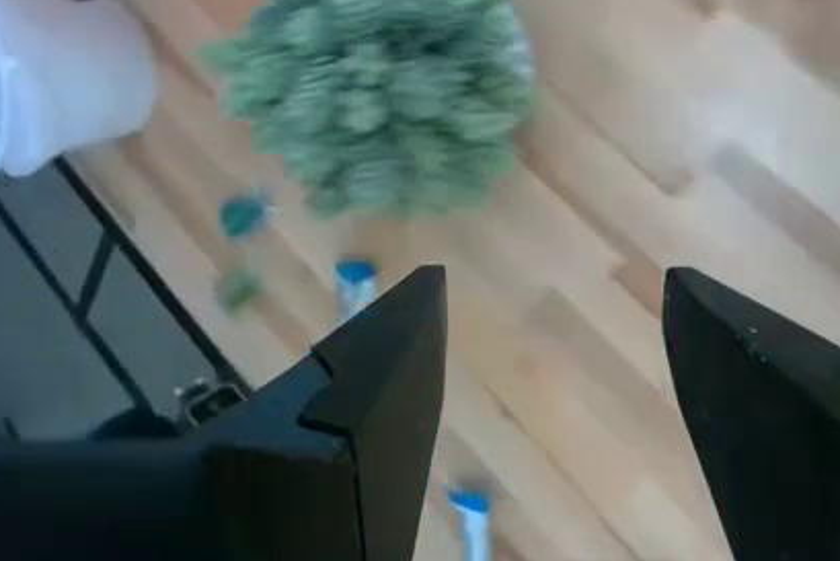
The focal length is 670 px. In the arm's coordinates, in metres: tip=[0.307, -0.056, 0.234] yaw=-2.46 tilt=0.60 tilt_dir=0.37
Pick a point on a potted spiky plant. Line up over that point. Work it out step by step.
Potted spiky plant: at (380, 54)
Spot straight below the gripper: (818, 153)
Offset right in the image ≈ -0.141 m
Offset up in the image ≈ 0.042 m
Image right, in the arm's axes = (cos(yaw), sin(yaw)) = (cos(-2.46), sin(-2.46)) = (-0.777, -0.630)
Image up, in the arm's axes = (-sin(yaw), cos(yaw)) = (0.630, -0.777)
Move = offset right * image right + offset up * image up = -0.141 * (-0.777, -0.630) + 0.042 * (0.630, -0.777) = (0.136, 0.056) m
New position = tip + move = (0.307, -0.056) + (0.136, 0.056) = (0.443, 0.000) m
Length of the move = sqrt(0.136^2 + 0.056^2) = 0.147 m
Lined up already (within 0.02 m)? 0.147 >= 0.02, so no
